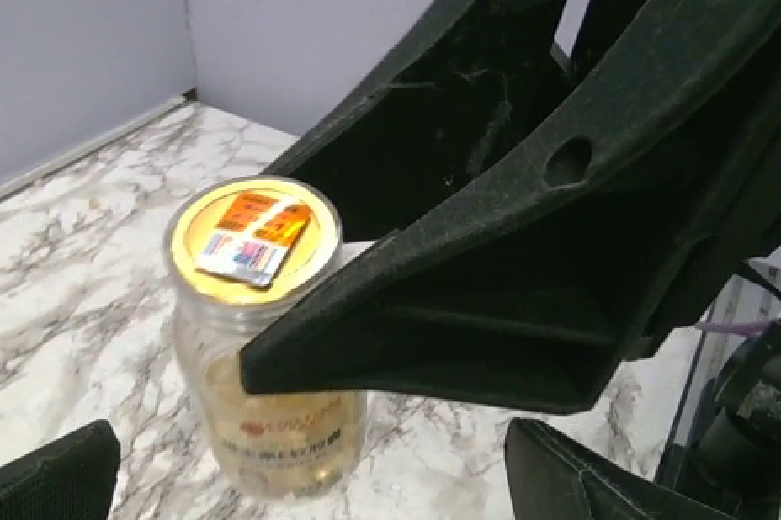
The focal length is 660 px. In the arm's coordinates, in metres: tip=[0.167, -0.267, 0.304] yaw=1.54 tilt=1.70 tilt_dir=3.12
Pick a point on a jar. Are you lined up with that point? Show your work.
Jar: at (255, 241)
Spot straight below the gripper: (312, 434)
Error right in the picture ≈ -0.014 m
Error up in the picture ≈ 0.022 m
Picture right, in the arm's axes = (cos(yaw), sin(yaw)) = (cos(1.54), sin(1.54)) = (0.031, 1.000)
Picture up, in the arm's axes = (-sin(yaw), cos(yaw)) = (-1.000, 0.031)
Move = error right * picture right + error up * picture up = -0.014 * (0.031, 1.000) + 0.022 * (-1.000, 0.031) = (-0.022, -0.013) m
Goal = tip + move = (0.167, -0.267) + (-0.022, -0.013) = (0.145, -0.280) m
Length of the move = sqrt((-0.022)^2 + (-0.013)^2) = 0.026 m
Lined up (within 0.02 m)? 0.026 >= 0.02, so no
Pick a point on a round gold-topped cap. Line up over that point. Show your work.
Round gold-topped cap: at (313, 251)
Spot straight below the gripper: (312, 434)
Error right in the picture ≈ -0.001 m
Error up in the picture ≈ 0.020 m
Picture right, in the arm's axes = (cos(yaw), sin(yaw)) = (cos(1.54), sin(1.54)) = (0.031, 1.000)
Picture up, in the arm's axes = (-sin(yaw), cos(yaw)) = (-1.000, 0.031)
Move = error right * picture right + error up * picture up = -0.001 * (0.031, 1.000) + 0.020 * (-1.000, 0.031) = (-0.020, 0.000) m
Goal = tip + move = (0.167, -0.267) + (-0.020, 0.000) = (0.147, -0.267) m
Length of the move = sqrt((-0.020)^2 + 0.000^2) = 0.02000 m
Already lined up (within 0.02 m)? 0.02000 >= 0.02, so no
